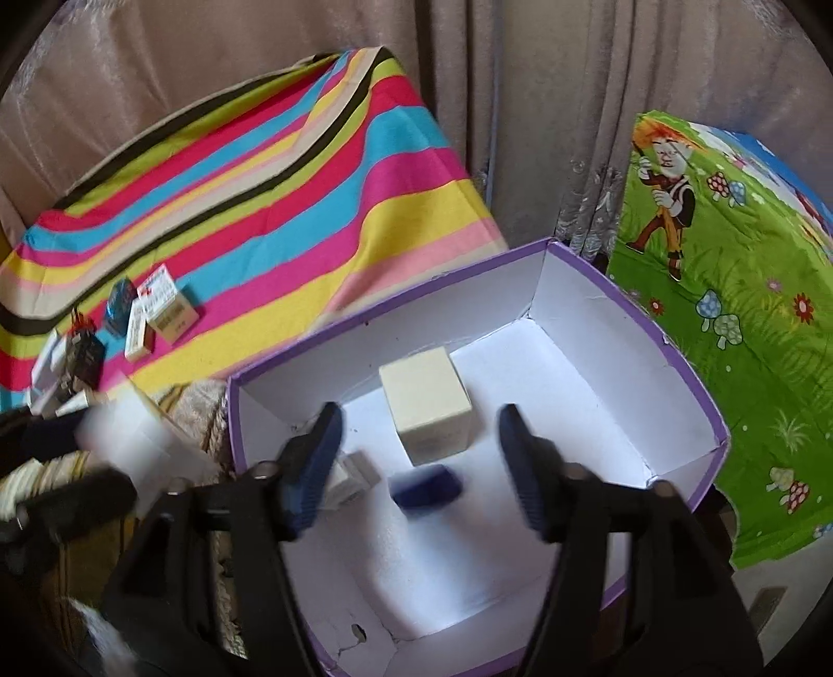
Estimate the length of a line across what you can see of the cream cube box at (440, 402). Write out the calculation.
Actual size ≈ 5.0 cm
Edge pixels: (392, 419), (467, 393)
Size in the image = √((467 - 392)² + (419 - 393)²) = 79 px
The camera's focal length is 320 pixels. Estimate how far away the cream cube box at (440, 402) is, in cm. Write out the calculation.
Depth = focal length · actual size / size in the image = 320 · 5.0 / 79 = 20.3 cm
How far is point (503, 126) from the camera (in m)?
0.638
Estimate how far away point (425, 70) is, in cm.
47.3
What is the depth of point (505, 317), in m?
0.333
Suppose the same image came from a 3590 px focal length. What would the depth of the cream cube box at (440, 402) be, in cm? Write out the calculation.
Depth = focal length · actual size / size in the image = 3590 · 5.0 / 79 = 227.2 cm
